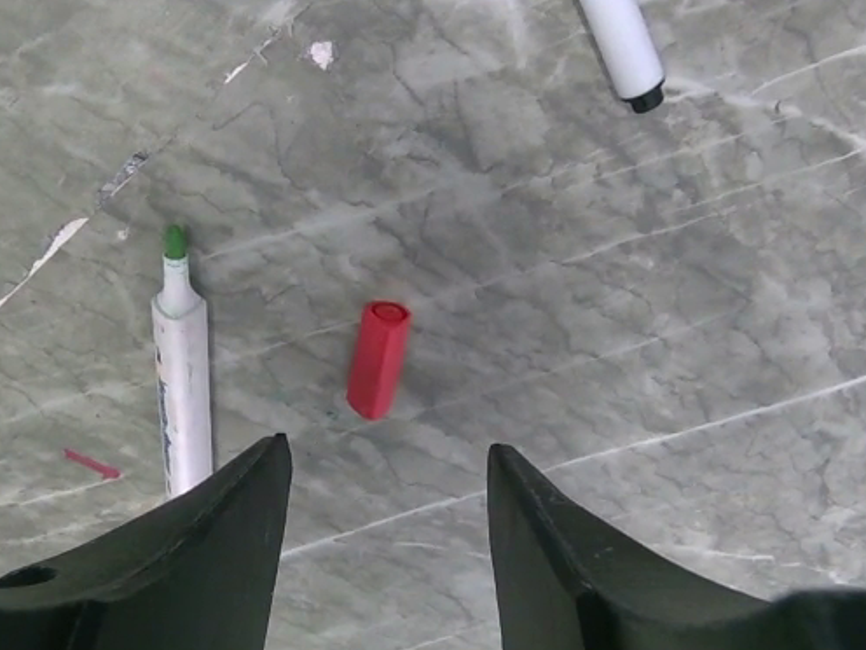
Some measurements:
The way the green-tipped pen at (177, 378) must go, vertically in the frame, to land at the black-tipped pen at (613, 23) is up.
Since the red cap at (378, 360) won't move, the black-tipped pen at (613, 23) must go to the left in the image to meet it.
To reach the green-tipped pen at (177, 378), the red cap at (378, 360) would have to move horizontally in the image, toward the left.
Considering only the image's vertical axis, the way the red cap at (378, 360) lies from the black-tipped pen at (613, 23) is down.
